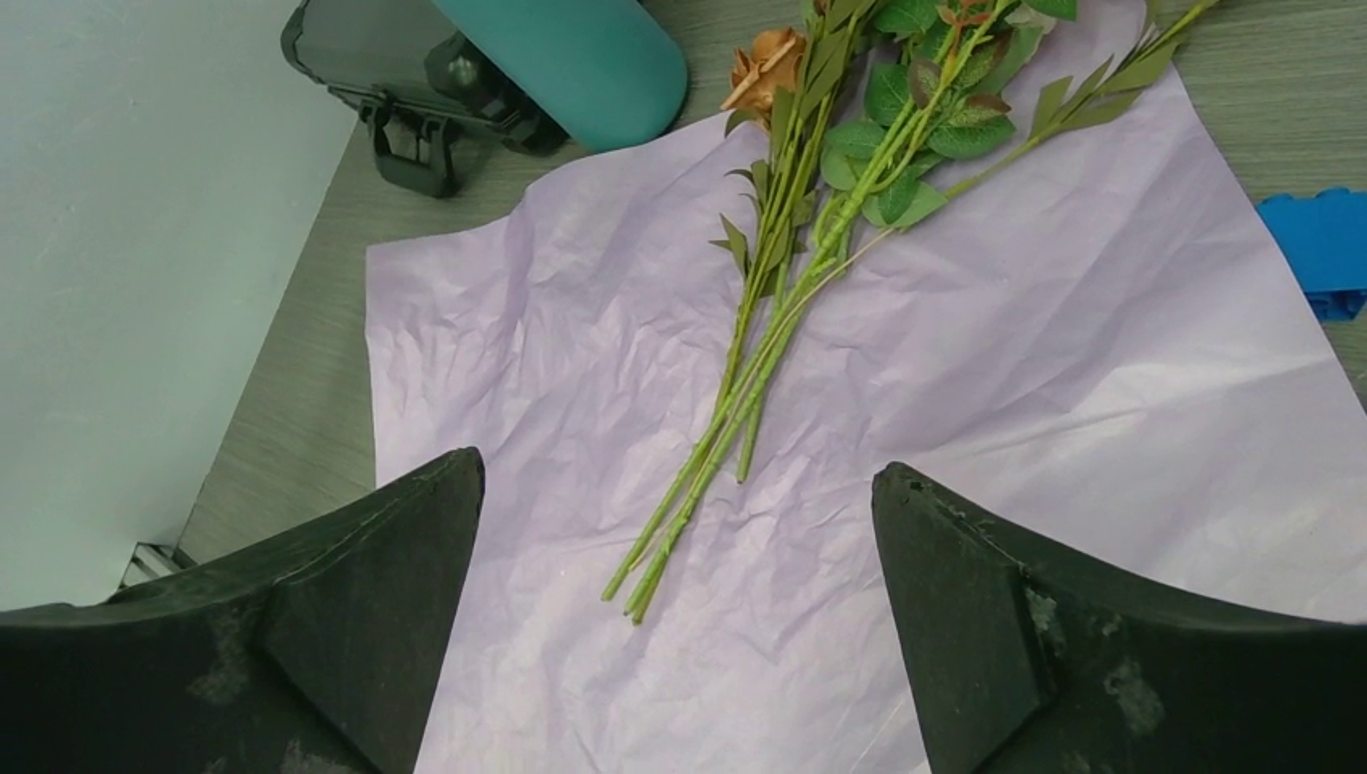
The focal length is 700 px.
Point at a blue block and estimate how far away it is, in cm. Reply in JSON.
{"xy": [1317, 226], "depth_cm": 25.5}
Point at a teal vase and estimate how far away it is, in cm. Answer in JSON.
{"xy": [585, 52], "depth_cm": 42.7}
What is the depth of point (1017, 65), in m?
0.349
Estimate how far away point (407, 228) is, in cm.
64.0
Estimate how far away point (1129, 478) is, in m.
0.267
